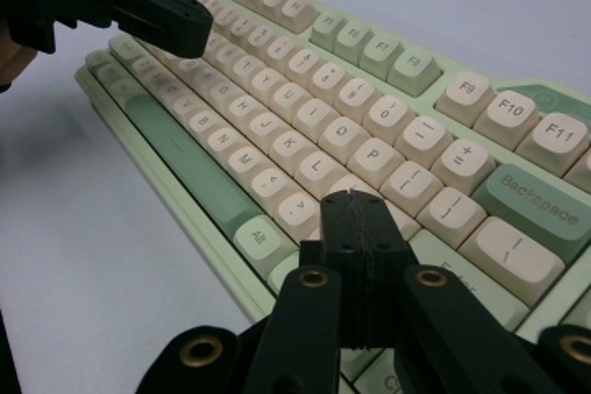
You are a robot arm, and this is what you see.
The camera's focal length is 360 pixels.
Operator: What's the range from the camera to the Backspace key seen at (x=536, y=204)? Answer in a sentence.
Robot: The Backspace key seen at (x=536, y=204) has a depth from the camera of 0.117 metres.
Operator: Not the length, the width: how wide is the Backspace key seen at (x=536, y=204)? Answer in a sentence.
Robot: The real width of the Backspace key seen at (x=536, y=204) is roughly 0.018 metres.
